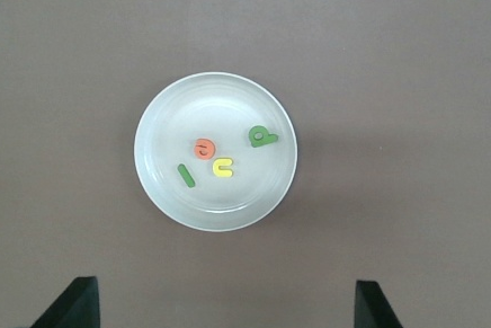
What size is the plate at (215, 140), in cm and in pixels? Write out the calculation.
True size ≈ 19.7 cm
Opposite edges: (159, 95), (273, 209)
Size in pixels = √((273 − 159)² + (209 − 95)²) = 161 px
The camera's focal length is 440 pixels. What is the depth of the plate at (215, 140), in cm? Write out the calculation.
Distance from the camera = focal length × true size / size in pixels = 440 × 19.7 / 161 = 53.8 cm
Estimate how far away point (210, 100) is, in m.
0.540
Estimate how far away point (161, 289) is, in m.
0.585
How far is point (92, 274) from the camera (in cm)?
58.5
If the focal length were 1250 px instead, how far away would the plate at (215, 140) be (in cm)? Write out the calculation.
Distance from the camera = focal length × true size / size in pixels = 1250 × 19.7 / 161 = 153.0 cm
